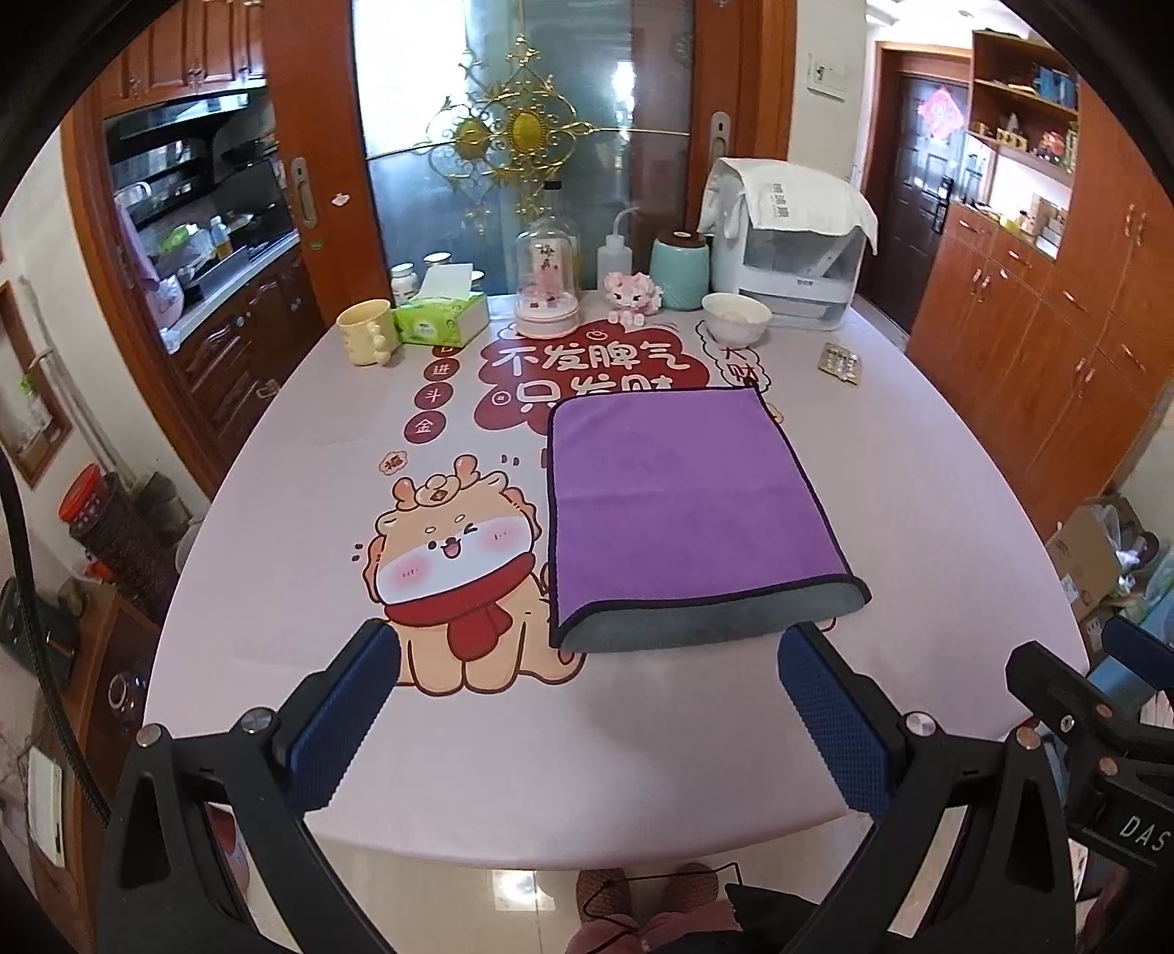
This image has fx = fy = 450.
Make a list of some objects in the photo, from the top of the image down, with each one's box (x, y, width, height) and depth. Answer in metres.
1. white towel: [700, 159, 178, 91]; 0.538 m
2. white squeeze bottle: [597, 207, 41, 81]; 0.701 m
3. teal canister: [650, 230, 60, 81]; 0.685 m
4. wooden cabinet: [174, 250, 152, 215]; 1.252 m
5. pink figurine: [604, 272, 59, 59]; 0.687 m
6. white bowl: [702, 293, 70, 54]; 0.609 m
7. green tissue box: [395, 294, 94, 54]; 0.645 m
8. yellow mug: [336, 299, 64, 67]; 0.595 m
9. purple cloth: [549, 387, 319, 256]; 0.458 m

